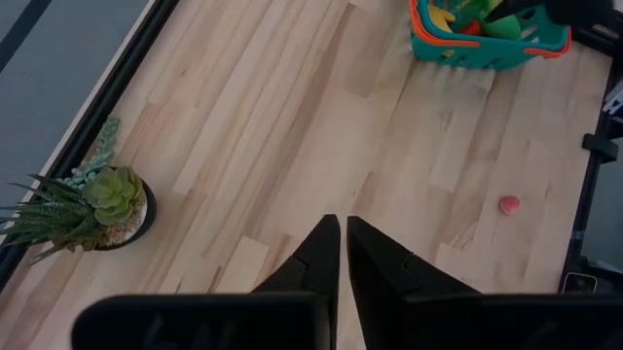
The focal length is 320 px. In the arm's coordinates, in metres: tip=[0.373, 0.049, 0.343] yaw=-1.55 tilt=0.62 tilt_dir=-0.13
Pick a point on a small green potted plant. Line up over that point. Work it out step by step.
Small green potted plant: at (91, 212)
Where the gripper would land: (295, 256)
Offset right in the picture ~ -0.239 m
Offset up in the picture ~ 0.046 m
Picture right, in the arm's axes = (cos(yaw), sin(yaw)) = (cos(-1.55), sin(-1.55)) = (0.021, -1.000)
Picture up, in the arm's axes = (-sin(yaw), cos(yaw)) = (1.000, 0.021)
Move = offset right * picture right + offset up * picture up = -0.239 * (0.021, -1.000) + 0.046 * (1.000, 0.021) = (0.041, 0.240) m
New position = tip + move = (0.373, 0.049) + (0.041, 0.240) = (0.414, 0.289) m
Length of the move = sqrt(0.041**2 + 0.240**2) = 0.243 m
Lined up before moving (within 0.02 m)? 0.243 >= 0.02, so no
